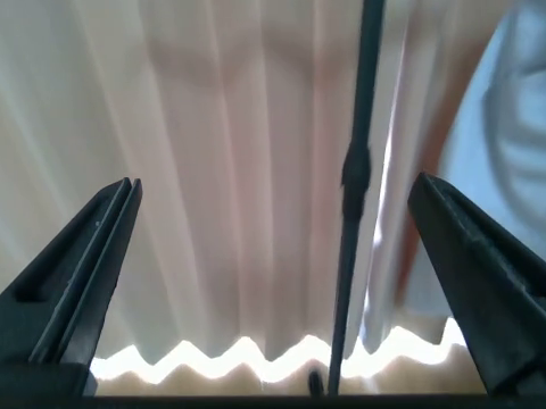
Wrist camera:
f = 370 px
3D distance between the surface at [158, 158] and the surface at [230, 192] ... 6.5 inches
farther from camera (the surface at [230, 192] vs the surface at [243, 125]) ... the surface at [230, 192]
sensor-to-surface at [535, 194] distance ... 21.1 inches
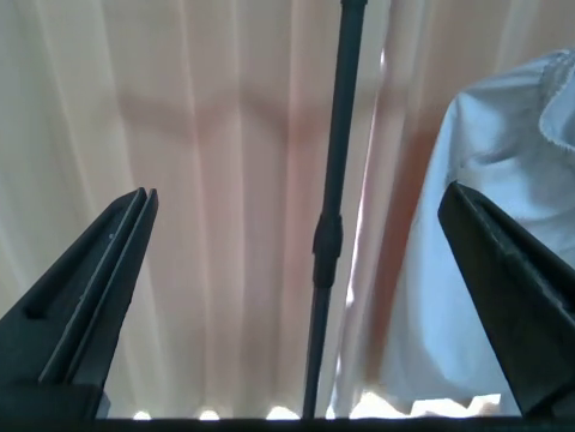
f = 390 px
3D distance between the surface at [242, 406] and the surface at [391, 199] ... 26.4 inches
farther from camera (the surface at [242, 406] vs the surface at [424, 347]) ... the surface at [242, 406]
sensor-to-surface at [336, 245] distance ... 17.8 inches
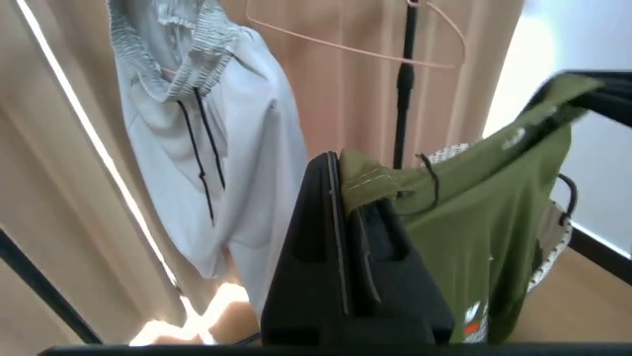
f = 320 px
3D distance between the surface at [513, 98] and the surface at [91, 162] ... 56.7 inches
farther from camera (the surface at [560, 319] vs the surface at [91, 162]) ... the surface at [560, 319]
sensor-to-surface at [453, 77] distance ... 45.9 inches
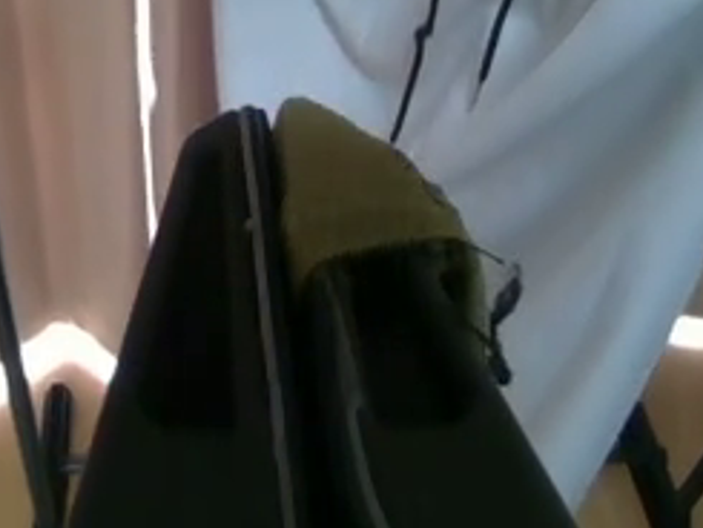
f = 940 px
3D distance between the surface at [629, 216] and the surface at [35, 368] ... 36.0 inches
farther from camera (the surface at [127, 76] vs the surface at [35, 368]) ... the surface at [35, 368]
sensor-to-surface at [119, 253] distance ... 43.3 inches
